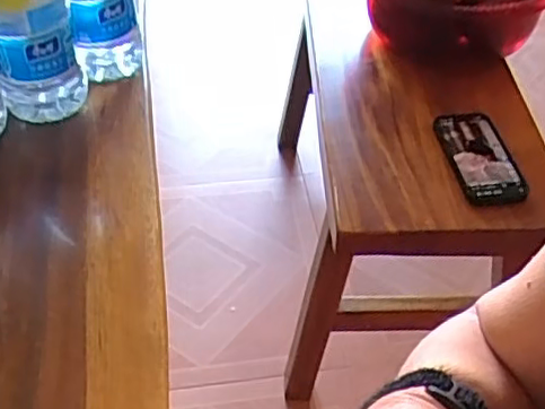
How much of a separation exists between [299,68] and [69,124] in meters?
1.062

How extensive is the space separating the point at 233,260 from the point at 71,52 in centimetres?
93.4

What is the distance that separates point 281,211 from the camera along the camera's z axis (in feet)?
5.087

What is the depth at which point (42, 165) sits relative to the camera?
528 millimetres

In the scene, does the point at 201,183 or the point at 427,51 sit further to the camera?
the point at 201,183

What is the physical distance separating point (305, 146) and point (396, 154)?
2.227 ft

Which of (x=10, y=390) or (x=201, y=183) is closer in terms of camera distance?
(x=10, y=390)

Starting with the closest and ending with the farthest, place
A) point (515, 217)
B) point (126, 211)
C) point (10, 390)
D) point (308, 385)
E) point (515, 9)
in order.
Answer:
point (10, 390) < point (126, 211) < point (515, 217) < point (515, 9) < point (308, 385)

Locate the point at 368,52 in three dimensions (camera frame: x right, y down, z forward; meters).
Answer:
(0.154, -0.244, 1.144)

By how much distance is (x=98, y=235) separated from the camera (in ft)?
1.503

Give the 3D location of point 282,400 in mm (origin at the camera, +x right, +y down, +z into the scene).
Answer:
(17, 330, 1204)

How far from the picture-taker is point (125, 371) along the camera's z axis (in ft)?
1.266

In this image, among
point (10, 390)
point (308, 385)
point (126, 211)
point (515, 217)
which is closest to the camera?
point (10, 390)

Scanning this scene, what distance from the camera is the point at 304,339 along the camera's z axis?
1.136m

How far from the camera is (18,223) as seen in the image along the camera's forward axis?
0.475m

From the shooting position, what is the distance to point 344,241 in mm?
849

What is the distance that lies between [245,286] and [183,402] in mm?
269

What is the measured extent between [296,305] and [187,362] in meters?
0.223

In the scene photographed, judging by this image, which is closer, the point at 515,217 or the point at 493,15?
the point at 515,217

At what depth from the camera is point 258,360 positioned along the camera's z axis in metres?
1.250

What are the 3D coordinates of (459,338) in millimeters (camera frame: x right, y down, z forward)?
(102, 73, 385)

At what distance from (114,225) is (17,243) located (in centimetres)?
6.0

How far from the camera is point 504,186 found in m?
0.888
